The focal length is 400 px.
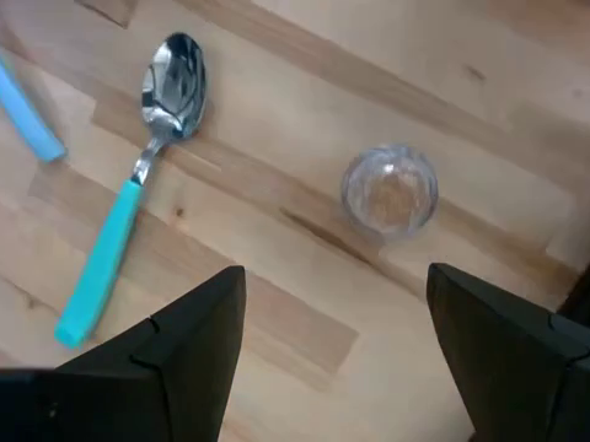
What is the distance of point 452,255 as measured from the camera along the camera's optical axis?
0.693ft

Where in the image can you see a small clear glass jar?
(390, 190)

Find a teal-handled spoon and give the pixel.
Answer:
[133,201]

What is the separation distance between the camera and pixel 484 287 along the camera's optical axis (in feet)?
0.287

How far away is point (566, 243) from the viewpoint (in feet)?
0.656

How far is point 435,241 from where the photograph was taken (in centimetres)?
21.2

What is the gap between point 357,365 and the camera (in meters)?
0.229

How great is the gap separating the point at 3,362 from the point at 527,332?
1.060 feet

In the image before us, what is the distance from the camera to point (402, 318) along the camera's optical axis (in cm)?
22.0

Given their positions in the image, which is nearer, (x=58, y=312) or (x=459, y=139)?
(x=459, y=139)

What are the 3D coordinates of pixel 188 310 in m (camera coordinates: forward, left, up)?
(0.078, 0.021, -0.017)

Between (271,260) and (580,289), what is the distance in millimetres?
162

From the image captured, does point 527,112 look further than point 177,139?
No

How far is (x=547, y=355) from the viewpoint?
6.1 centimetres

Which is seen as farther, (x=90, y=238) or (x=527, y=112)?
(x=90, y=238)

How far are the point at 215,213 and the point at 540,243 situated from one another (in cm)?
17.6

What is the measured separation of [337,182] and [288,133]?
0.124 feet

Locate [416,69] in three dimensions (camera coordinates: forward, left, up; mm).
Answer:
(202, -62, 78)

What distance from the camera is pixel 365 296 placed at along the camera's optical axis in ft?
0.730
